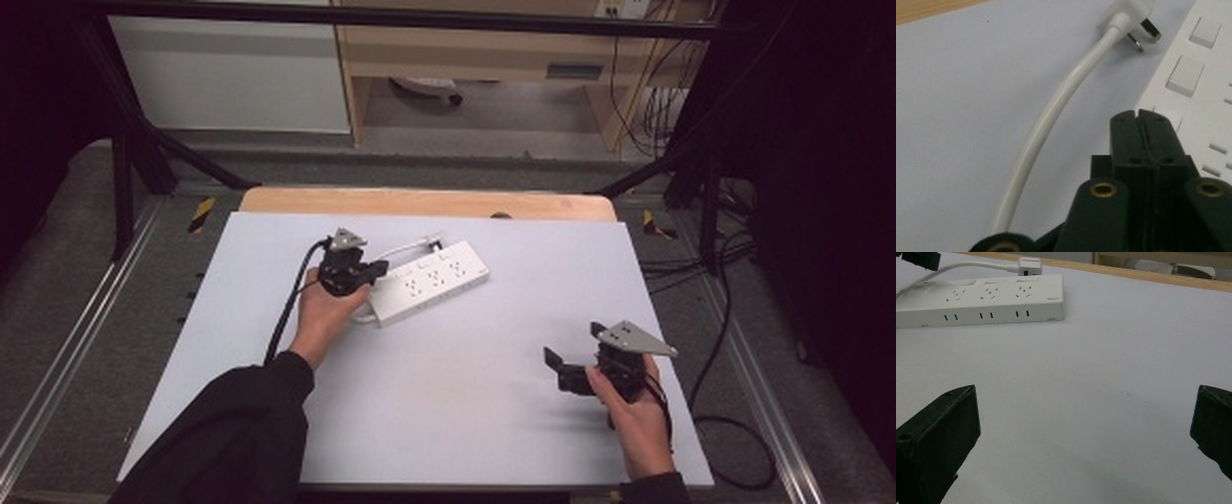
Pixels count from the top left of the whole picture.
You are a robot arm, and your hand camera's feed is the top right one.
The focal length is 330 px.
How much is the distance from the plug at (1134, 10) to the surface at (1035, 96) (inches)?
3.0
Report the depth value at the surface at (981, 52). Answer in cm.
20.5
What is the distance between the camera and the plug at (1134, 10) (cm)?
18.4
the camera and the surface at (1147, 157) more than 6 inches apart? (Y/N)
N
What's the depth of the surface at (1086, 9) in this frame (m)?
0.236
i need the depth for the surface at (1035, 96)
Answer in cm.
18.6
